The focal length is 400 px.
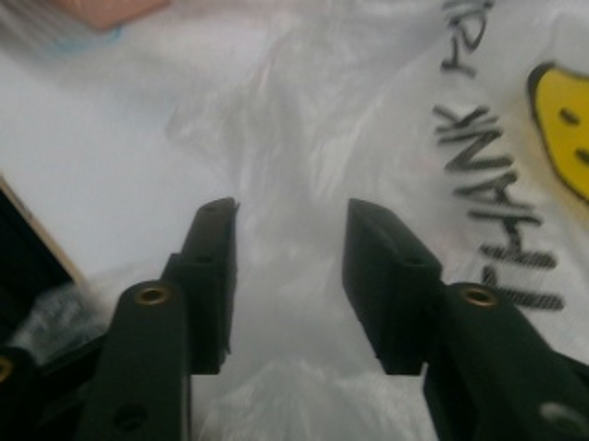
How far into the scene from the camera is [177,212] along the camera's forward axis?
18.0 centimetres

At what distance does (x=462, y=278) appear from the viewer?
0.542 ft

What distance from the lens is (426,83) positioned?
0.245 meters

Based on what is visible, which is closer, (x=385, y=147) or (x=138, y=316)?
(x=138, y=316)

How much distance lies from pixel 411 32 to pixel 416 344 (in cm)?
25.7

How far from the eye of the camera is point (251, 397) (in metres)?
0.135

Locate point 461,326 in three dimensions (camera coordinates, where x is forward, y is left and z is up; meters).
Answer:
(0.068, -0.027, -0.017)

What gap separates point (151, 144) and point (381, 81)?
140 millimetres

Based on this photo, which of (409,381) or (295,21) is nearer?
(409,381)

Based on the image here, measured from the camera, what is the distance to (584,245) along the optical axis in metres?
0.179

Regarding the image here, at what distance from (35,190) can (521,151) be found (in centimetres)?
24.4

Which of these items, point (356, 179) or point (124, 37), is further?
point (124, 37)

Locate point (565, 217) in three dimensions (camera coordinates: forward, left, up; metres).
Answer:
(0.187, -0.119, 0.001)

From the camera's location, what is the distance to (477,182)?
7.81 inches

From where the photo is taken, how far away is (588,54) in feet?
0.871

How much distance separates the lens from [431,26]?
285mm

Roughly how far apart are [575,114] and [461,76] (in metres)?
0.063

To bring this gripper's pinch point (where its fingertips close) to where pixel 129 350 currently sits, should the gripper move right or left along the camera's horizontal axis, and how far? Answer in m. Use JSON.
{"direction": "left", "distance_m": 0.023}

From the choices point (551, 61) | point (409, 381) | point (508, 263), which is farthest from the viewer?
point (551, 61)

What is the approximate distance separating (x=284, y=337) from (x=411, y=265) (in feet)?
0.269

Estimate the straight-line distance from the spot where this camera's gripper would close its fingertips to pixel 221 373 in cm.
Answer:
5.8

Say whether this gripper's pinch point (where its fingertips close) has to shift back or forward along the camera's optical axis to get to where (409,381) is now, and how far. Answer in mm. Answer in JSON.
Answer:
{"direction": "forward", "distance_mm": 27}

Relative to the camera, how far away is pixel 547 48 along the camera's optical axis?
0.269 m

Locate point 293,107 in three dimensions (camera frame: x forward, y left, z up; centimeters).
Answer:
(22.9, 0.1, 6.4)

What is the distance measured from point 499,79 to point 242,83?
15.4cm

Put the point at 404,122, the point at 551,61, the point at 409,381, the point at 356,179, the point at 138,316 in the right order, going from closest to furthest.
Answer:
1. the point at 138,316
2. the point at 409,381
3. the point at 356,179
4. the point at 404,122
5. the point at 551,61

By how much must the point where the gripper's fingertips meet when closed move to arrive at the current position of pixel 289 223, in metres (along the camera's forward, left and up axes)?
(0.066, 0.001, 0.007)
